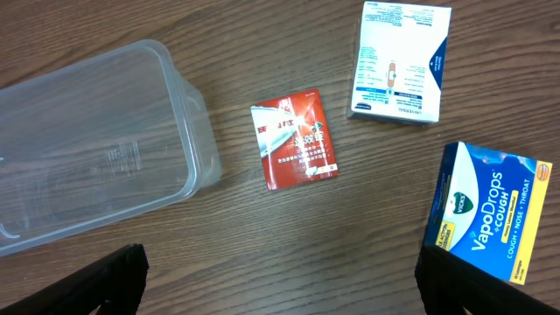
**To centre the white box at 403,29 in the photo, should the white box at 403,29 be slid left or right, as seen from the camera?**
left

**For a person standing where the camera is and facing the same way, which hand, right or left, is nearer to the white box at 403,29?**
right

